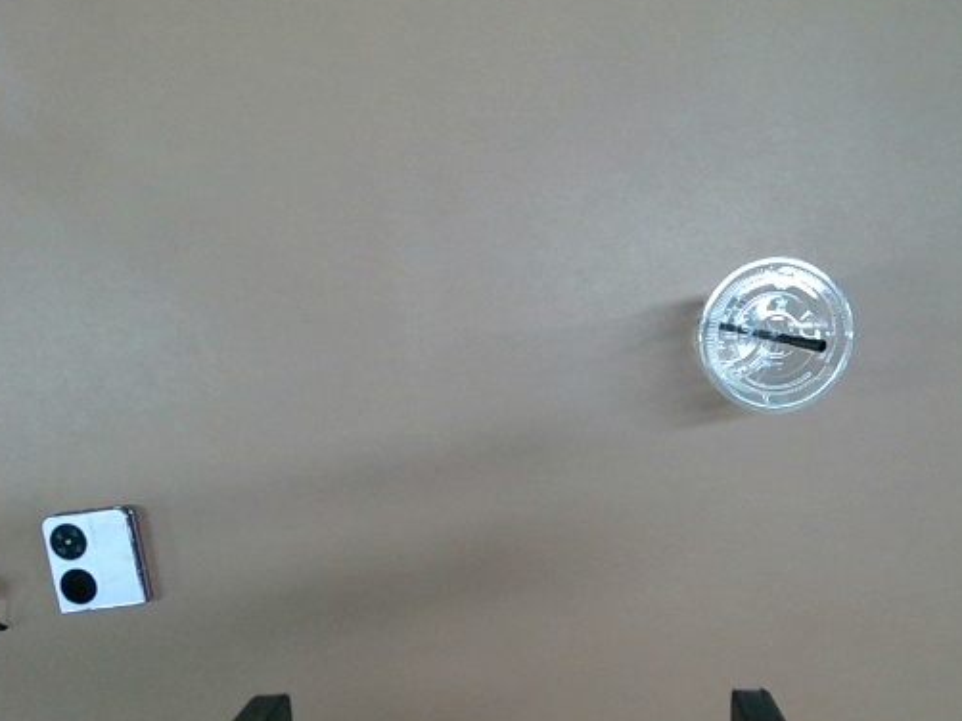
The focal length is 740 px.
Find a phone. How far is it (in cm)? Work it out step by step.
Pixel: (94, 555)
Edge pixels: (87, 510), (105, 608)
Apparent size = √((105 - 87)² + (608 - 510)²) = 100 px
True size ≈ 8.8 cm
Distance from the camera = focal length · true size / apparent size = 740 · 8.8 / 100 = 65.1 cm
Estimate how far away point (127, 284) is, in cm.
61.8
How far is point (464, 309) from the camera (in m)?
0.614
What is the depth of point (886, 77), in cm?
57.8
